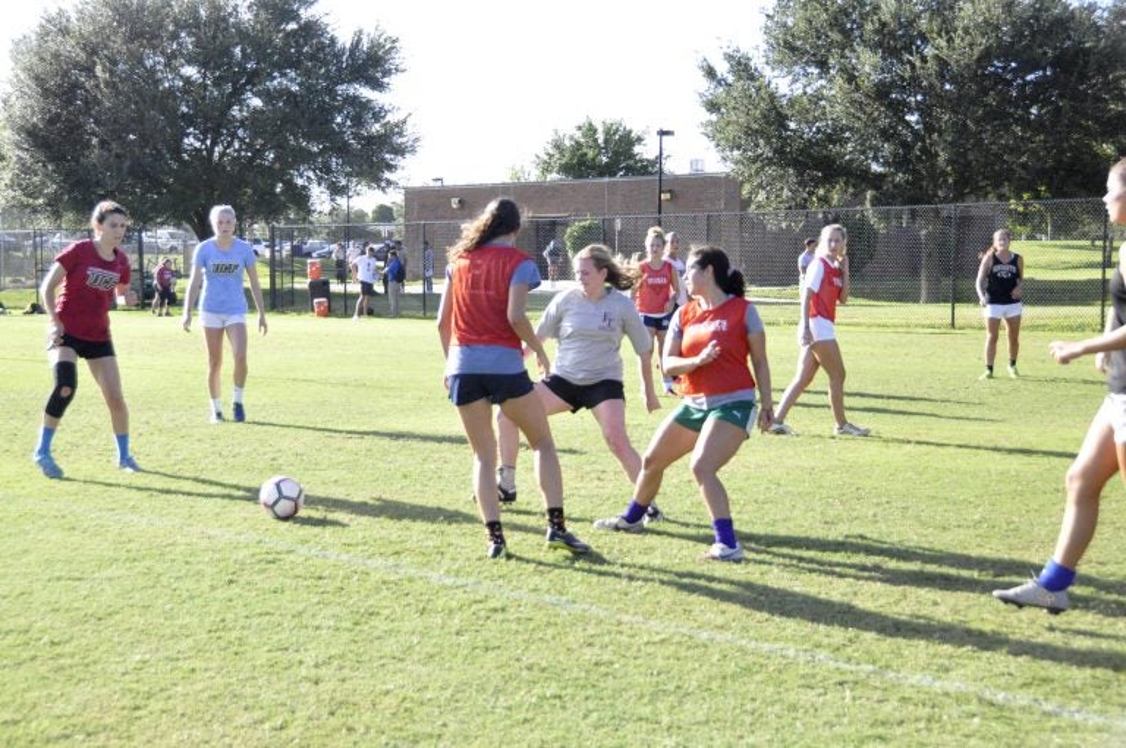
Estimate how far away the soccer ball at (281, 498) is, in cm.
690.6
